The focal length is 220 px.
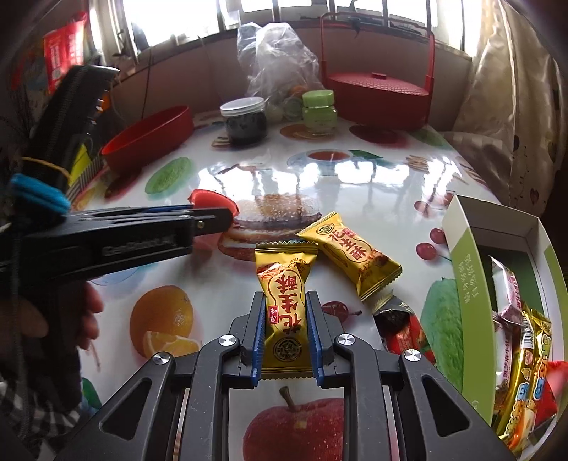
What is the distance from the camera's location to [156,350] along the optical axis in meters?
0.129

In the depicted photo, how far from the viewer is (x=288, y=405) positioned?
0.103 m

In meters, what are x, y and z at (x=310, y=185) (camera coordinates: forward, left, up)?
(0.224, -0.029, 0.058)

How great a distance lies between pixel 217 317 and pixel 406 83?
0.509 meters

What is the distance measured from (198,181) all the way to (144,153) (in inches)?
6.65

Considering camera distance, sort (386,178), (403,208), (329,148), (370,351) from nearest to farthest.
1. (370,351)
2. (403,208)
3. (386,178)
4. (329,148)

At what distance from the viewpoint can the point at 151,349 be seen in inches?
5.10

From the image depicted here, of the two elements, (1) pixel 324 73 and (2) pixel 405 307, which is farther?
(1) pixel 324 73

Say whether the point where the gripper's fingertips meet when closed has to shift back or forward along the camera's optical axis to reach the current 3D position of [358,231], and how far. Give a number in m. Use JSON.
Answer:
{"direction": "forward", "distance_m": 0.050}

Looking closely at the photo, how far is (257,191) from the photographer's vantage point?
0.744 feet

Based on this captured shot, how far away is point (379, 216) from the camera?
186mm

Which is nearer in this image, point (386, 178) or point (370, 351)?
point (370, 351)

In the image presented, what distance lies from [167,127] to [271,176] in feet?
0.794

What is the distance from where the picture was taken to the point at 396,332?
0.348 feet

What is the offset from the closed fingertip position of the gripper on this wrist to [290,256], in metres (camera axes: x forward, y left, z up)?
(0.001, -0.003, 0.027)

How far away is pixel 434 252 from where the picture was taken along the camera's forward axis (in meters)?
0.154

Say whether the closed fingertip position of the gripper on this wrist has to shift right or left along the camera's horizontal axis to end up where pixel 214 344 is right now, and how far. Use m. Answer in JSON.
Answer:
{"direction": "left", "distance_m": 0.027}

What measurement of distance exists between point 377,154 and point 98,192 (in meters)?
0.489

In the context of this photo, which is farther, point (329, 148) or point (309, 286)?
point (329, 148)

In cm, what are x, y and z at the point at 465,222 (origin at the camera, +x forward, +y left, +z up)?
(12.5, -14.1, 1.5)

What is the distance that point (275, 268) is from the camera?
0.124 metres

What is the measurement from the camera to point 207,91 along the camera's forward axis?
460mm

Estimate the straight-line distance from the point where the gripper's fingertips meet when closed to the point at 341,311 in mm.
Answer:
40

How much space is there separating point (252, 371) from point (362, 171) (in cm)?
23.4

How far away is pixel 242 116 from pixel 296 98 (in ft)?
0.397

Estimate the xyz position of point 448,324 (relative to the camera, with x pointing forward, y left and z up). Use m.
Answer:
(0.116, -0.119, -0.060)

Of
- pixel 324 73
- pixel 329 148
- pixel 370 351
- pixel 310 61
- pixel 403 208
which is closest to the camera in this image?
pixel 370 351
